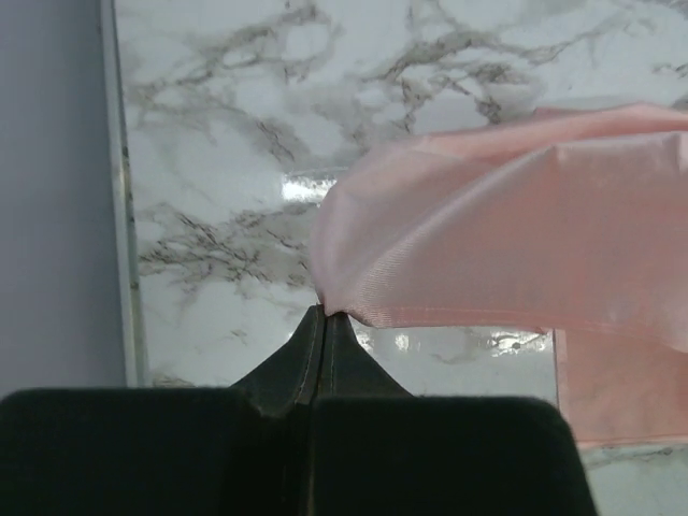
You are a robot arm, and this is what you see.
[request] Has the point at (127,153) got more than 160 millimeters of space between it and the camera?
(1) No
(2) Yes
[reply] 2
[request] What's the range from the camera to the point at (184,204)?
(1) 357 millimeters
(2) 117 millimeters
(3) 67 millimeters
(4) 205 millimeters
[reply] 1
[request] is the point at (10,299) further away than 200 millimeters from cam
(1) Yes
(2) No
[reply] 1
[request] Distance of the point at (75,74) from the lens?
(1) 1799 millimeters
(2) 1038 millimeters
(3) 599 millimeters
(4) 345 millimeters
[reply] 4
